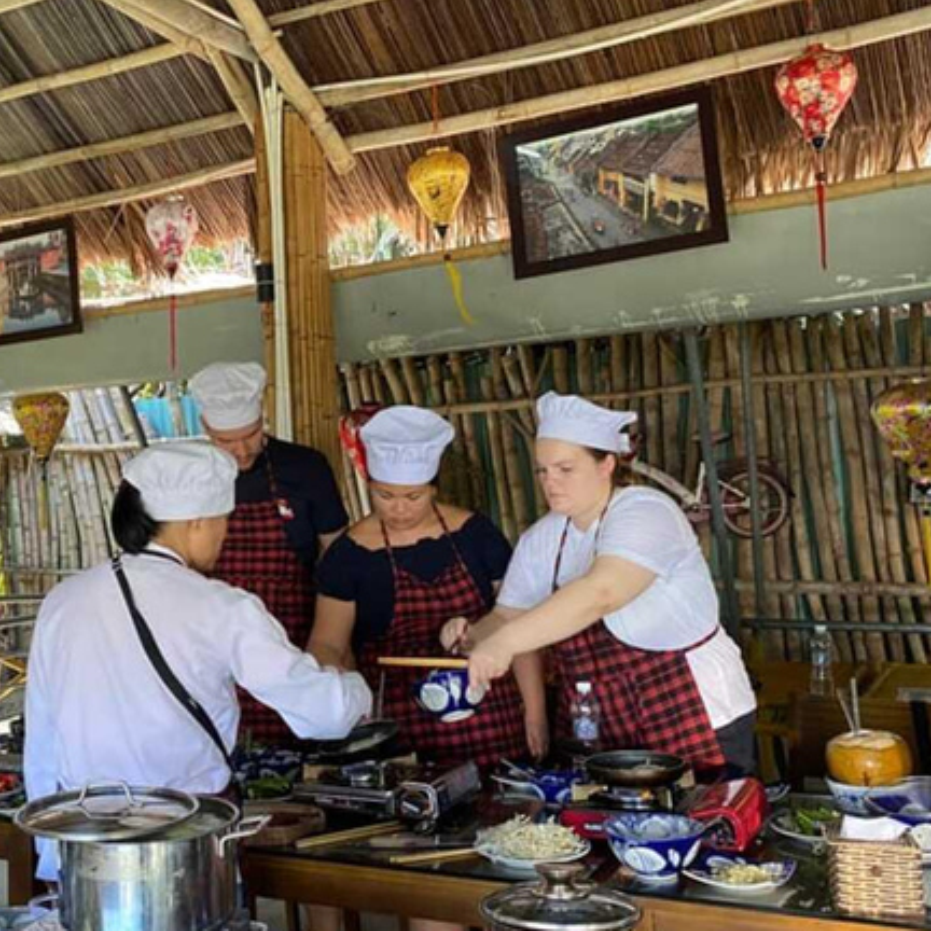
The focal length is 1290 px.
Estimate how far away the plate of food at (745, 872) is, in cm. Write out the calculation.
Edges: (683, 871), (790, 879)
Actual size ~ 17.6 cm
Apparent size = sqrt((790 - 683)**2 + (879 - 871)**2) = 107 px
Distance from the camera = focal length * actual size / apparent size = 1290 * 17.6 / 107 = 212.2 cm
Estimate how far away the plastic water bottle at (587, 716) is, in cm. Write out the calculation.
Edges: (581, 680), (589, 751)
Actual size ~ 16.2 cm
Apparent size = sqrt((589 - 581)**2 + (751 - 680)**2) = 71 px
Distance from the camera = focal length * actual size / apparent size = 1290 * 16.2 / 71 = 294.3 cm
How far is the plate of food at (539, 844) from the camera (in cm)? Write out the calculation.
Edges: (474, 841), (590, 849)
Actual size ~ 20.4 cm
Apparent size = sqrt((590 - 474)**2 + (849 - 841)**2) = 116 px
Distance from the camera = focal length * actual size / apparent size = 1290 * 20.4 / 116 = 226.9 cm
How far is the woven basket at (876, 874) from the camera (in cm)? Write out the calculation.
Edges: (829, 878), (924, 878)
Actual size ~ 14.5 cm
Apparent size = 924 - 829 = 95 px
Distance from the camera = focal length * actual size / apparent size = 1290 * 14.5 / 95 = 196.9 cm
